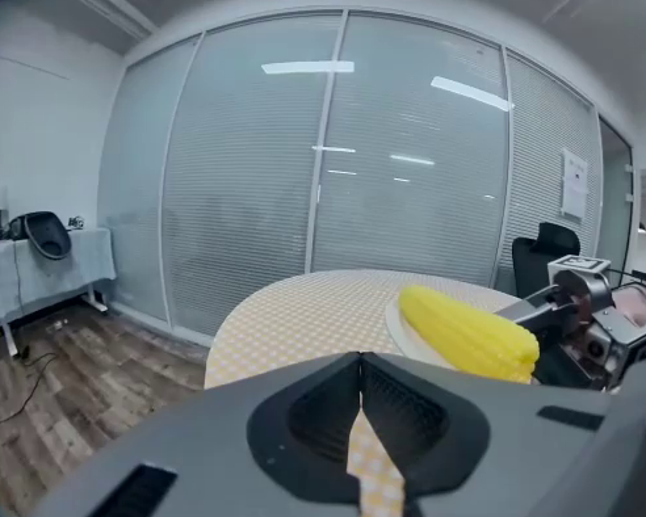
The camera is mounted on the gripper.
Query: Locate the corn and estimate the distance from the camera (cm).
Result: column 469, row 331, 11 centimeters
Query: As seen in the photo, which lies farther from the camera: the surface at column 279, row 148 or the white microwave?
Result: white microwave not found
